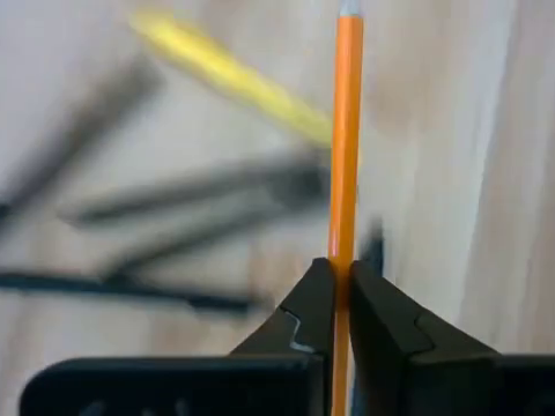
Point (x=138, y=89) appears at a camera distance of 0.255 meters.
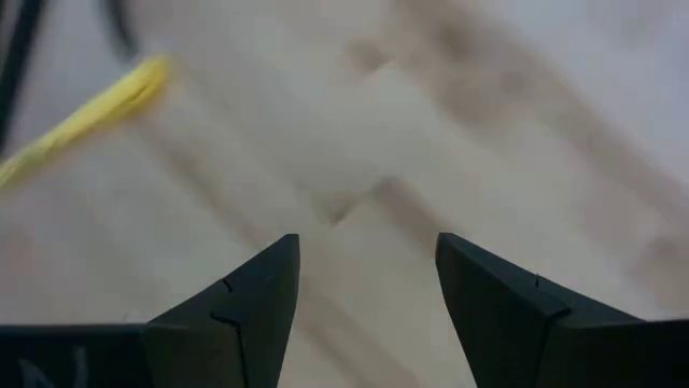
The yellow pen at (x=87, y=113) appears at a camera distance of 0.202 meters.
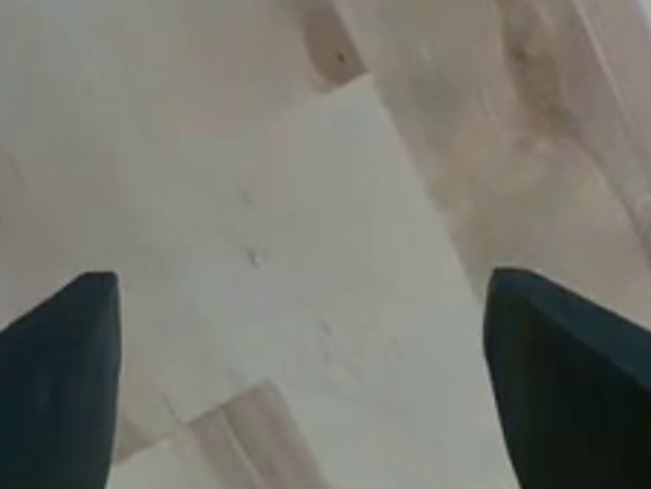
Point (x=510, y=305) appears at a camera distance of 0.105 meters.
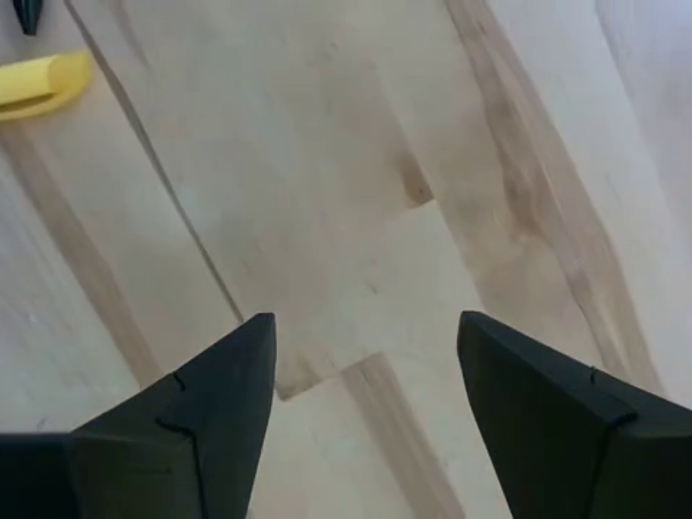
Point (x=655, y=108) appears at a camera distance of 0.188 meters.
